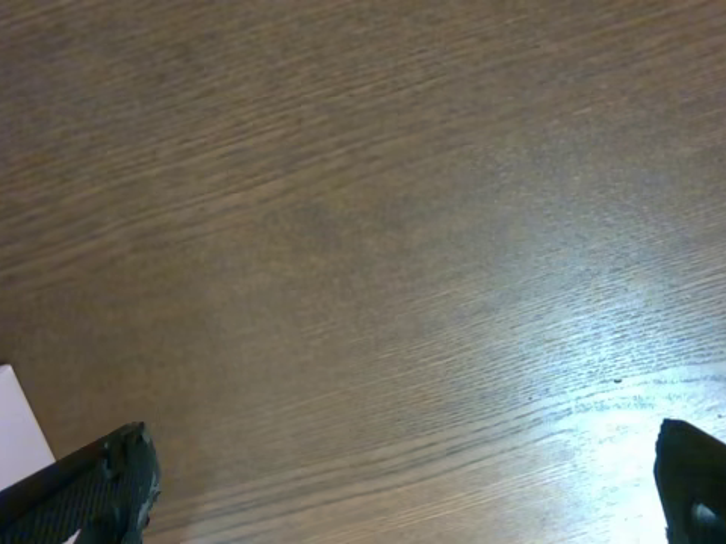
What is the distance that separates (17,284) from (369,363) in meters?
0.172

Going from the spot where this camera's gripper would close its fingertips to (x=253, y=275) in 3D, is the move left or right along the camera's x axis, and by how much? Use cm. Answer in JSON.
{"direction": "left", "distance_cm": 5.8}

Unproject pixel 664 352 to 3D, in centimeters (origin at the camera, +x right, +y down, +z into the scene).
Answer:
(16.4, 4.4, 25.5)

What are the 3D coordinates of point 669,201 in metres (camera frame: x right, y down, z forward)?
(0.152, -0.035, 0.232)

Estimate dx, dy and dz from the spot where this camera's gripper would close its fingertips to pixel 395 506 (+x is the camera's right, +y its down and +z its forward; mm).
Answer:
(13, 100, 184)

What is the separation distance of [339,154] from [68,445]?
207 millimetres

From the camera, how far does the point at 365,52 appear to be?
0.213m

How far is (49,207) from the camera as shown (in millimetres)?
231

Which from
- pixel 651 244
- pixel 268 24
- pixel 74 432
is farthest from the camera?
pixel 74 432

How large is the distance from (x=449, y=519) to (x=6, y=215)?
27.6 centimetres

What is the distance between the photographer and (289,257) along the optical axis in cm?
23.8

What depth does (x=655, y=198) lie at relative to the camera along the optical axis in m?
0.232

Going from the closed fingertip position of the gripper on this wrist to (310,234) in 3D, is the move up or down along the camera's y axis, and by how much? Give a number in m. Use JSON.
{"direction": "up", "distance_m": 0.052}

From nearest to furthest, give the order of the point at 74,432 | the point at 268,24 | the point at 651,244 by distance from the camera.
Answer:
the point at 268,24
the point at 651,244
the point at 74,432

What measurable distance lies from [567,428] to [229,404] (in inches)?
7.27

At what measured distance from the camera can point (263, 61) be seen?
214 millimetres

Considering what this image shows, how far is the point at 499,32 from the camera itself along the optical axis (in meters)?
0.211

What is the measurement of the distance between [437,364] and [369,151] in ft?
0.373

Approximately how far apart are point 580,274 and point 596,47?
0.350 ft

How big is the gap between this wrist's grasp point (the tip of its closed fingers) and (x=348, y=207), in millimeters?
152

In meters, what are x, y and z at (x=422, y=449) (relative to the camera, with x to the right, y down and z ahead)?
(0.033, 0.098, 0.269)

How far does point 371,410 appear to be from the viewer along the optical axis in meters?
0.262

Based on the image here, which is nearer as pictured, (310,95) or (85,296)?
(310,95)

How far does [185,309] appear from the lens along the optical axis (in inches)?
9.65

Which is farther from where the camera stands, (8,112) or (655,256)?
(655,256)

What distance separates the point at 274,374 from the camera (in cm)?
25.5

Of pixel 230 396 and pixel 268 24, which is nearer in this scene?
pixel 268 24
